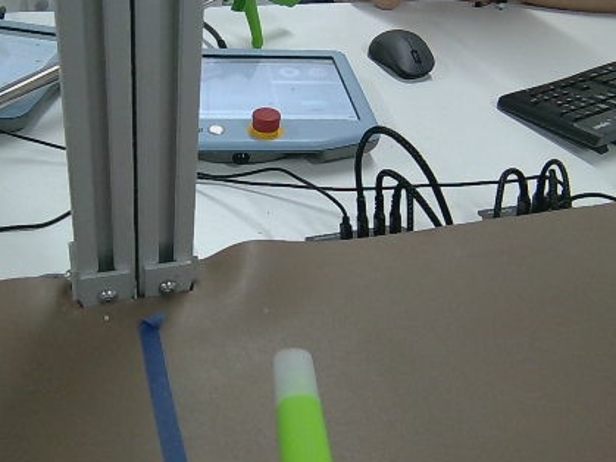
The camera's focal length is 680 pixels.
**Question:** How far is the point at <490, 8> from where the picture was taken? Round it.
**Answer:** 118 cm

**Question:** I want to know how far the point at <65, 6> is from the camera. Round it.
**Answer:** 27 cm

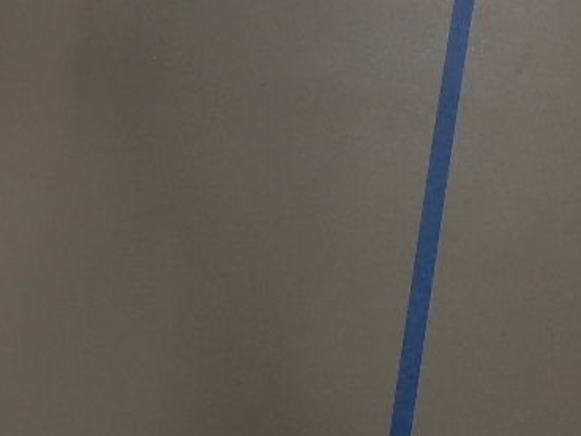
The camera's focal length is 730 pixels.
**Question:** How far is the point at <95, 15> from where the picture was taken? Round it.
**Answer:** 39 cm

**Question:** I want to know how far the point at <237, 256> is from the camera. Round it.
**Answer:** 38 cm

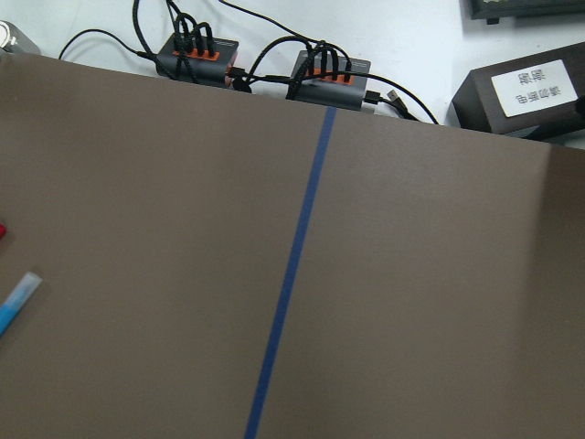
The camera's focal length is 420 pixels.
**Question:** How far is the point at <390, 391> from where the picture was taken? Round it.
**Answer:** 37 cm

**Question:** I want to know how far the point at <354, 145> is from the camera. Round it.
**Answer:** 42 cm

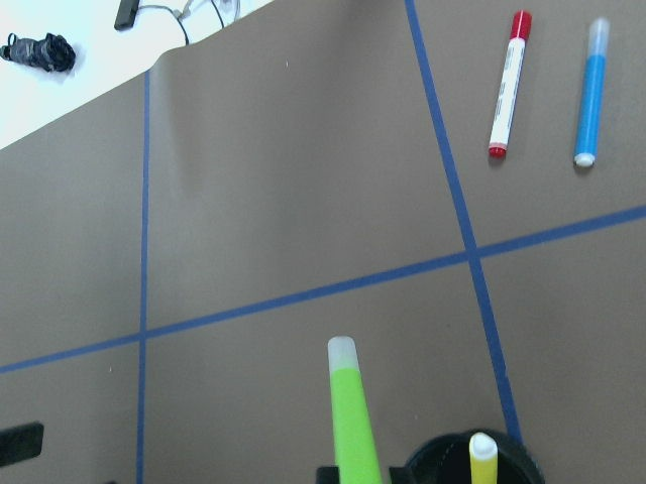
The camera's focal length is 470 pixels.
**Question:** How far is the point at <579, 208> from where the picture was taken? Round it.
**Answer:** 39 cm

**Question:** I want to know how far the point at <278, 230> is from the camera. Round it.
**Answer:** 53 cm

